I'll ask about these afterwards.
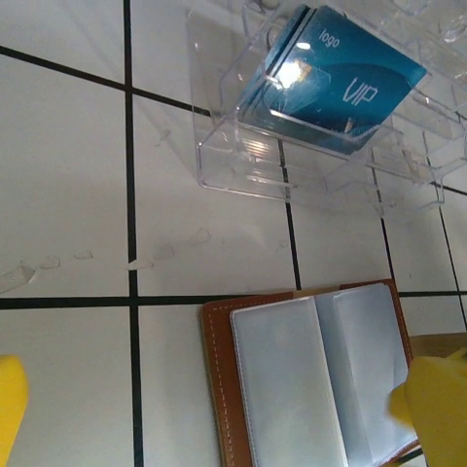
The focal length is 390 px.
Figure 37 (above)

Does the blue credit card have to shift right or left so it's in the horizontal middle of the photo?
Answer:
left
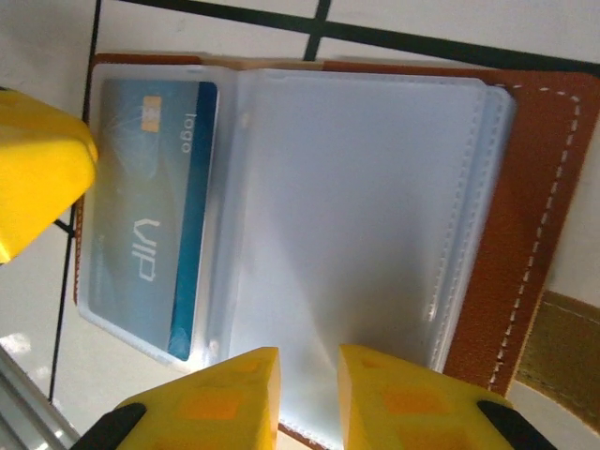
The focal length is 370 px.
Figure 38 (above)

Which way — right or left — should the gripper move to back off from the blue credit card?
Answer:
right
